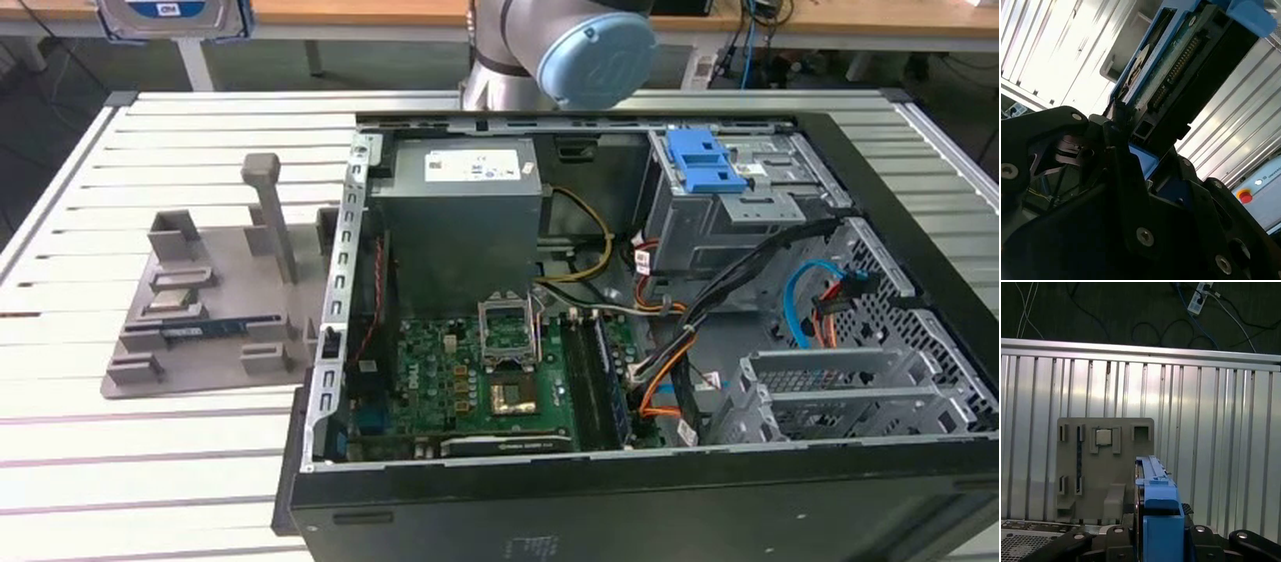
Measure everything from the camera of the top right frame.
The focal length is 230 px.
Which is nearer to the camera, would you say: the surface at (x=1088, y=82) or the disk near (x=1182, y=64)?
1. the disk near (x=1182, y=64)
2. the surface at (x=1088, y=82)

1

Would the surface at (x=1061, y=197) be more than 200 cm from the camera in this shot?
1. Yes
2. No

2

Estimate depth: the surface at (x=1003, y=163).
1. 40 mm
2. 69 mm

2

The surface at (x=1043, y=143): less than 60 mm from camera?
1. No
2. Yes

1

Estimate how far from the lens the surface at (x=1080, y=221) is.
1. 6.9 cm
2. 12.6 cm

1

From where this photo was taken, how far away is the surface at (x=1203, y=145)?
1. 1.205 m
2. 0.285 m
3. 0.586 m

3

